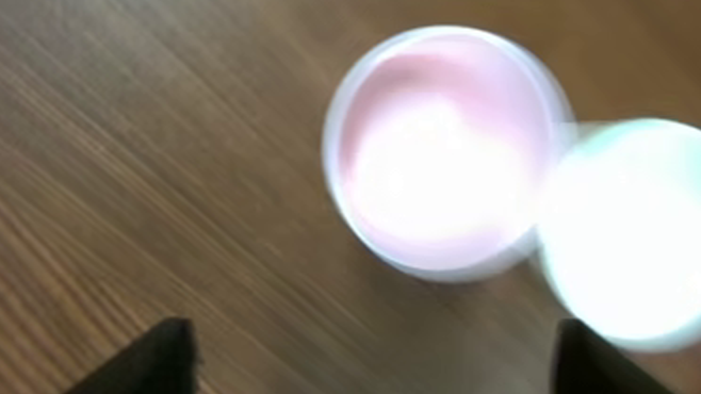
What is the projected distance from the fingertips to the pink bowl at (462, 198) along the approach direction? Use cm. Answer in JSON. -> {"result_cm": 9.9}
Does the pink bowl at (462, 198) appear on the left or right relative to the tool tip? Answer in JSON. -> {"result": "right"}
